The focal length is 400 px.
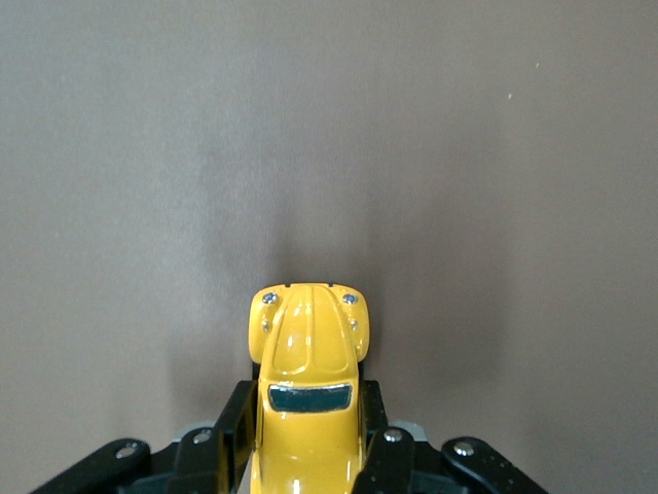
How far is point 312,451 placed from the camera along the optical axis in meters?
0.126

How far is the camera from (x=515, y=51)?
0.172m

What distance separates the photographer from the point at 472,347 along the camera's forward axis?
0.572 feet

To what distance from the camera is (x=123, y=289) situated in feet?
0.533

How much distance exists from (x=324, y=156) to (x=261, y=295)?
6.4cm

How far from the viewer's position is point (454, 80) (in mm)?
170

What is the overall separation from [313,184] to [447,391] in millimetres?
107

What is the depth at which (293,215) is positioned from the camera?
0.167m

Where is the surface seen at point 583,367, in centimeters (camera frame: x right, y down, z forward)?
(11.4, 5.3, 17.9)

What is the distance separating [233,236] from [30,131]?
9.1 centimetres

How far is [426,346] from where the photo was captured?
0.173 metres

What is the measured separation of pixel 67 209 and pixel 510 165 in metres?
0.187

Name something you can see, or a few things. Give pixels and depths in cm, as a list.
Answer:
- yellow beetle car (307, 391): 13.0 cm

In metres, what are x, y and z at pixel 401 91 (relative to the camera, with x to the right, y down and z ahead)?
(0.029, -0.068, 0.169)

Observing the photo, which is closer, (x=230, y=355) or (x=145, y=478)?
(x=145, y=478)

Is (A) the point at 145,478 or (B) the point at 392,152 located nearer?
(A) the point at 145,478

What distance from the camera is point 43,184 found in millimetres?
159
